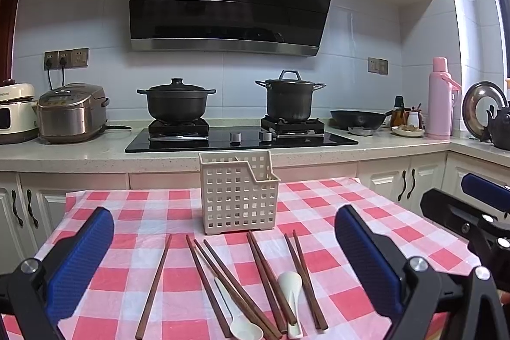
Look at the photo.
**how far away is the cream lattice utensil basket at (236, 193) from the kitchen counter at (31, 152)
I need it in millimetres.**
715 mm

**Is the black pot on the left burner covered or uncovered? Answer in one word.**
Covered

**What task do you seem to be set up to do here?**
Putting utensils into the basket

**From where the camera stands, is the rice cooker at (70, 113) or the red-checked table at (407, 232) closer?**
the red-checked table

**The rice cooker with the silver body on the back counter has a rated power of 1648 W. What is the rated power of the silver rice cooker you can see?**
The silver rice cooker is rated at 1648 W.

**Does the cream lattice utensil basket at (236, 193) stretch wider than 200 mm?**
no

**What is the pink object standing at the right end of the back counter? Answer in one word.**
Thermos

